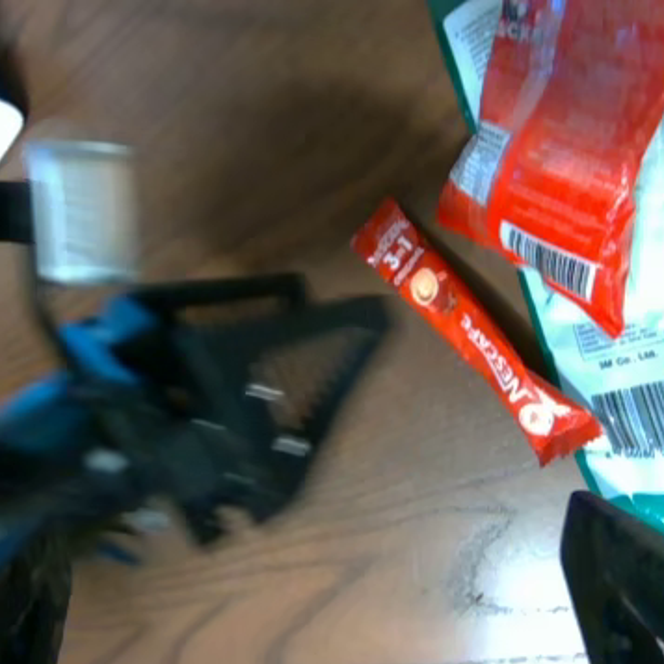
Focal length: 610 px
axial distance tip to the red packet at 558,426 (centimeters) = 15.7
jaw tips to the white barcode label at 646,411 forward along the tool axis (centimeters) = 14.7
lateral correction for the white barcode label at 646,411 (centimeters) = 14.7 to the right
